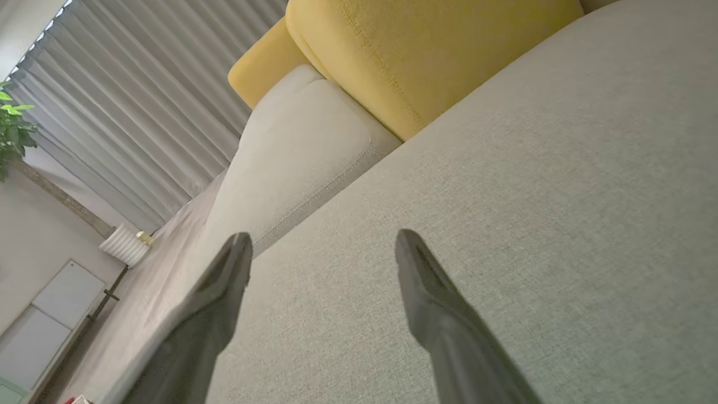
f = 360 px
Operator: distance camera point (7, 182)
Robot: ~278.7 centimeters
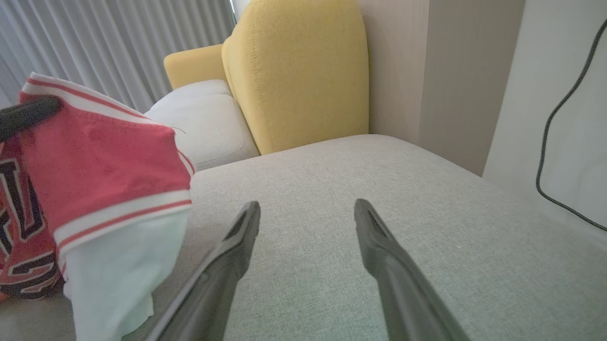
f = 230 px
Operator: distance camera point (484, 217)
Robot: ~24.6 centimeters
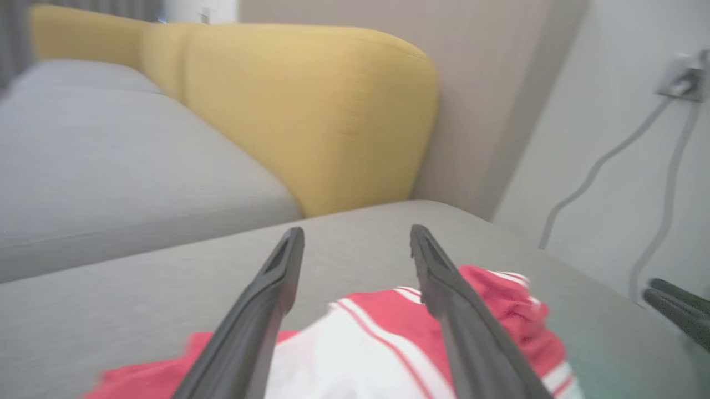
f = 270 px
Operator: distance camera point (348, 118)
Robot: ~53.2 centimeters
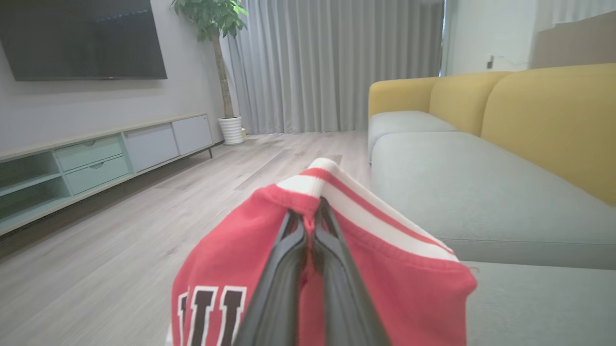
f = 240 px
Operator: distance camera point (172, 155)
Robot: ~213.2 centimeters
